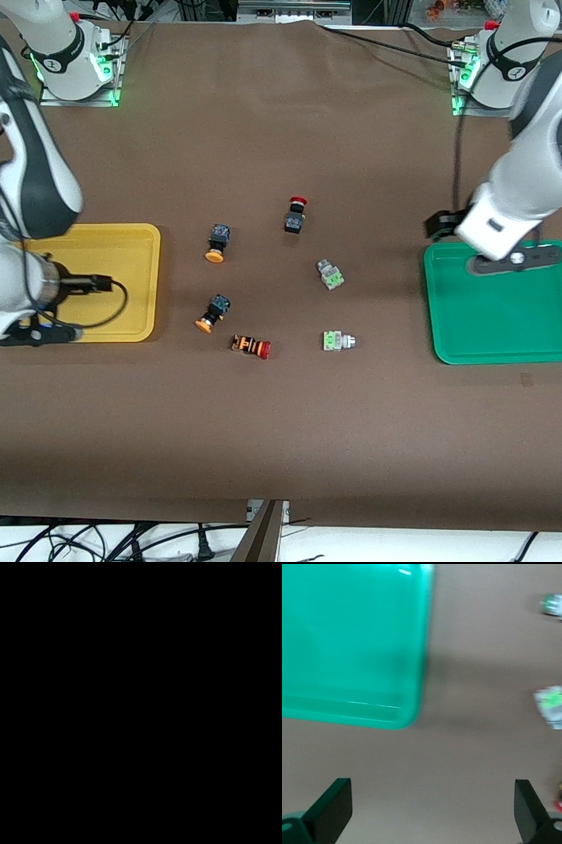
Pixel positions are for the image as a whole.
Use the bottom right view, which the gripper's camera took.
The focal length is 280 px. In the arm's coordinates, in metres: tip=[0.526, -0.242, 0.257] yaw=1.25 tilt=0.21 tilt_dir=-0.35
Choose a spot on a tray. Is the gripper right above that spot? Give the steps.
Tray: pixel (314, 621)
Spot straight below the gripper: (445, 669)
Gap right in the picture ≈ -0.188 m
Gap up in the picture ≈ 0.077 m
Picture right, in the arm's axes = (cos(yaw), sin(yaw)) = (cos(1.25), sin(1.25)) = (0.315, 0.949)
Picture up, in the arm's axes = (-sin(yaw), cos(yaw)) = (-0.949, 0.315)
Move = gap right · picture right + gap up · picture up = -0.188 · (0.315, 0.949) + 0.077 · (-0.949, 0.315) = (-0.132, -0.154) m
New position = tip + move = (0.526, -0.242) + (-0.132, -0.154) = (0.394, -0.396) m
Length of the move = √((-0.132)² + (-0.154)²) = 0.203 m
Lined up (within 0.02 m)? 0.203 ≥ 0.02, so no
